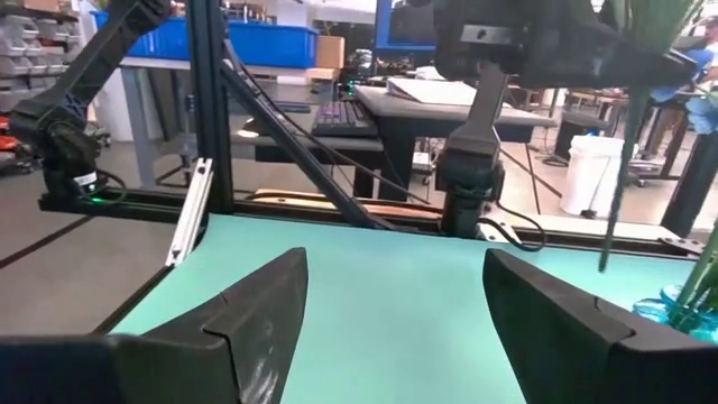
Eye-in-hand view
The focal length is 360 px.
The vase lies roughly twenty-two centimetres from the fingertips.
